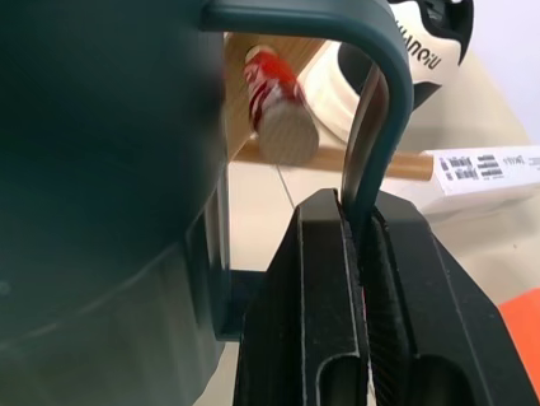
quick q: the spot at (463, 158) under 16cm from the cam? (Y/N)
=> N
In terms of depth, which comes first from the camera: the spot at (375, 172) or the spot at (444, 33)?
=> spot at (375, 172)
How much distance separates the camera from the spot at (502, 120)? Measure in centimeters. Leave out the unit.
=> 56.5
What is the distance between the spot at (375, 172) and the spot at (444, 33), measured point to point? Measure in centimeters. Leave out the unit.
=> 32.4
